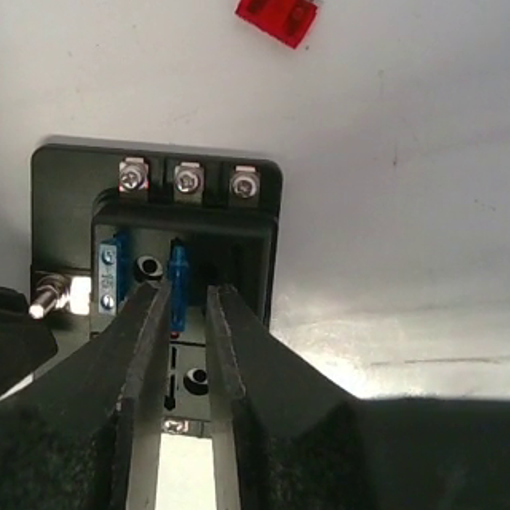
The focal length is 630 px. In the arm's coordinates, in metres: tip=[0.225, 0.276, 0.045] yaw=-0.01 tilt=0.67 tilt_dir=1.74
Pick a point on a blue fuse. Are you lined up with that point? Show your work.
Blue fuse: pixel (179, 257)
Where the gripper would land if lowered vertically: (185, 278)
Offset right in the image ≈ -0.001 m
Offset up in the image ≈ 0.005 m
Image right, in the arm's axes = (cos(yaw), sin(yaw)) = (cos(-0.01), sin(-0.01)) = (1.000, -0.010)
Image up, in the arm's axes = (-sin(yaw), cos(yaw)) = (0.010, 1.000)
Move = offset right × image right + offset up × image up = -0.001 × (1.000, -0.010) + 0.005 × (0.010, 1.000) = (-0.001, 0.005) m
New position = tip + move = (0.225, 0.276) + (-0.001, 0.005) = (0.224, 0.281) m
Length of the move = √((-0.001)² + 0.005²) = 0.005 m
Lined up (within 0.02 m)? 0.005 < 0.02, so yes
